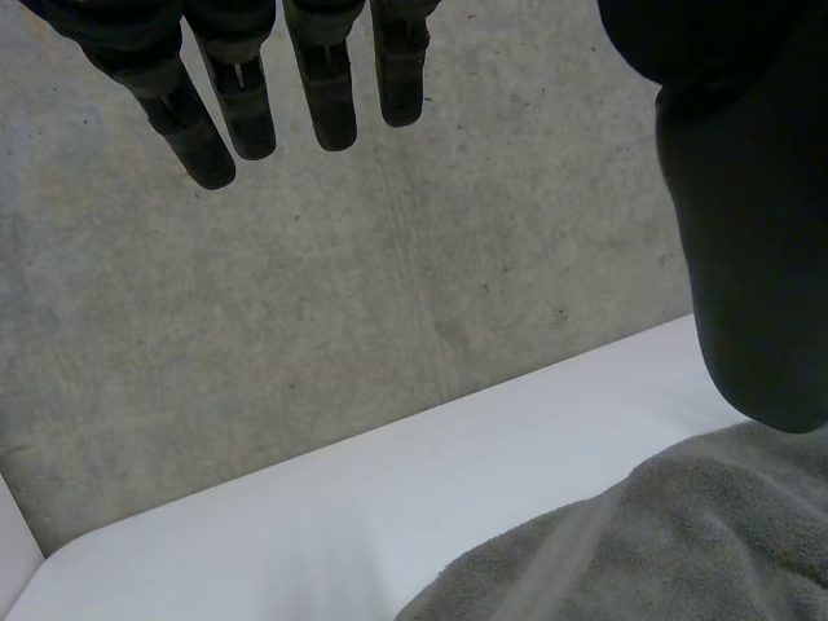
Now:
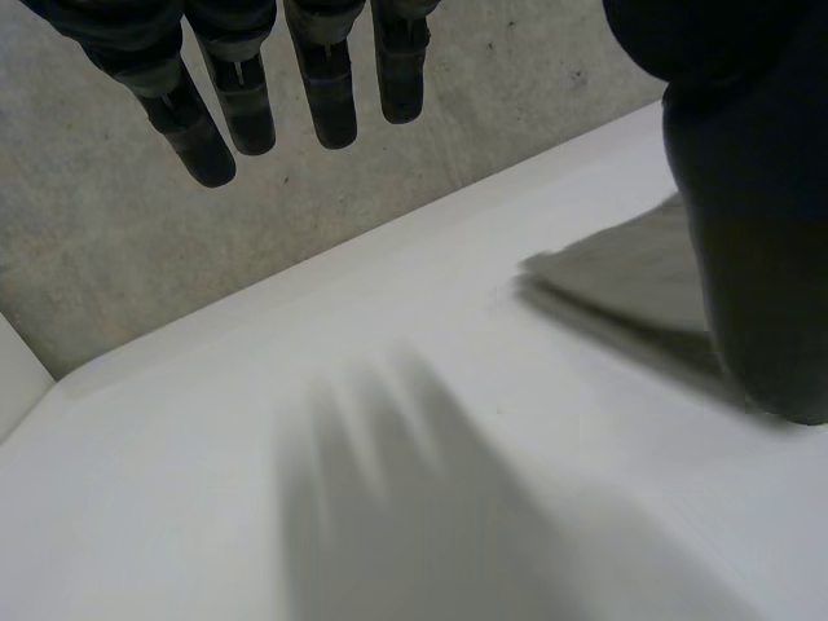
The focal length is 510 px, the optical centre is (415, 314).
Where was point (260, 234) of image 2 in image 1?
[261, 431]
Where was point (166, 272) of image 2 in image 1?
[169, 458]
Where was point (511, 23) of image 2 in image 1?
[505, 270]
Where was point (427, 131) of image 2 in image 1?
[423, 352]
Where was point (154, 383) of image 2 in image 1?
[141, 602]
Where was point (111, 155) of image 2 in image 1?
[141, 357]
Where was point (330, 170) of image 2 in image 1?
[332, 380]
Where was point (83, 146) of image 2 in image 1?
[118, 349]
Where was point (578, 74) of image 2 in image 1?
[561, 312]
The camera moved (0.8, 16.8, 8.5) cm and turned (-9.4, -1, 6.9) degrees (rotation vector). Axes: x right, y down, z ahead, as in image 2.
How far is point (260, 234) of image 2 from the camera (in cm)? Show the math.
In image 1: (261, 431)
Lens distortion: small
Corrected for the turn = (261, 431) rotated by (9.4, 1, -6.9) degrees = (284, 362)
Parallax in y = 362 − 234 = 128 px
Pixels from centre = 362 − 314 = 48 px
Depth = (focal length × move down − pixels from centre × move ahead) ÷ parallax = (510 × 16.8 − 48 × 8.5) ÷ 128 = (8568 − 408) ÷ 128 = 8160 ÷ 128 = 63.8 cm
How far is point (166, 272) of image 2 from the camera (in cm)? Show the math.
In image 1: (169, 458)
Lens distortion: small
Corrected for the turn = (169, 458) rotated by (9.4, 1, -6.9) degrees = (202, 397)
Parallax in y = 397 − 272 = 125 px
Pixels from centre = 397 − 314 = 83 px
Depth = (focal length × move down − pixels from centre × move ahead) ÷ parallax = (510 × 16.8 − 83 × 8.5) ÷ 125 = (8568 − 705.5) ÷ 125 = 7862.5 ÷ 125 = 62.9 cm
